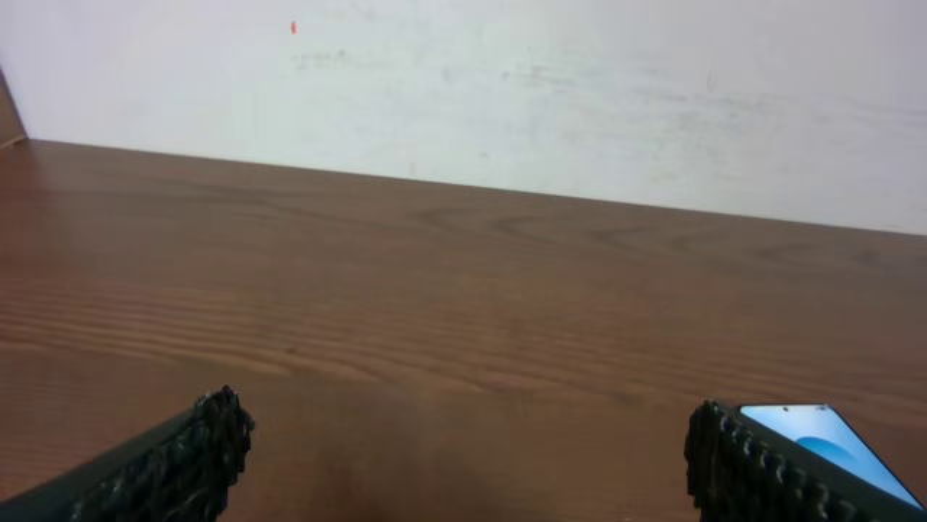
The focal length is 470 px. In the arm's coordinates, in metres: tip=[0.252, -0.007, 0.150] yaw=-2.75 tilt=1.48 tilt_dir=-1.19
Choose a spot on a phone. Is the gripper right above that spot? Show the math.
Phone: at (808, 425)
Spot straight below the gripper: below the image
Error right in the image ≈ 0.249 m
Error up in the image ≈ 0.147 m
Image right, in the arm's axes = (cos(yaw), sin(yaw)) = (cos(-2.75), sin(-2.75)) = (-0.924, -0.382)
Image up, in the arm's axes = (-sin(yaw), cos(yaw)) = (0.382, -0.924)
Move = error right · image right + error up · image up = 0.249 · (-0.924, -0.382) + 0.147 · (0.382, -0.924) = (-0.174, -0.231) m
Goal = tip + move = (0.252, -0.007) + (-0.174, -0.231) = (0.078, -0.238) m
Length of the move = √((-0.174)² + (-0.231)²) = 0.289 m
Lined up (within 0.02 m)? 0.289 ≥ 0.02, so no
